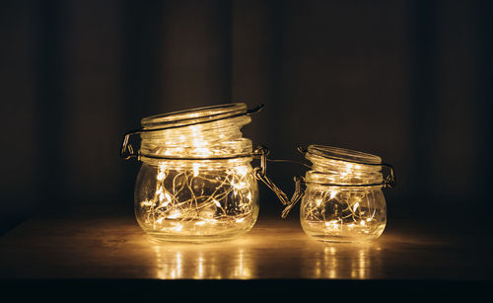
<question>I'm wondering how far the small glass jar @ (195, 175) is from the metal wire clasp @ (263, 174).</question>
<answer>73 mm.</answer>
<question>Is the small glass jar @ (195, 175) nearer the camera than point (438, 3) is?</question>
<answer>Yes.</answer>
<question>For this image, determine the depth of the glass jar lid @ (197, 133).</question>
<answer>724 mm.</answer>
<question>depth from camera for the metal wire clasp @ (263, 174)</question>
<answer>769 mm.</answer>
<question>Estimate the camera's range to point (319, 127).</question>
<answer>973 mm.</answer>
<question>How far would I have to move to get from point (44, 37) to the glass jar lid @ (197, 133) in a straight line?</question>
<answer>300 mm.</answer>
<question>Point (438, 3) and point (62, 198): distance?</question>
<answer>455 mm.</answer>
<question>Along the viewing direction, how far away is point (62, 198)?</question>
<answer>963 mm.</answer>
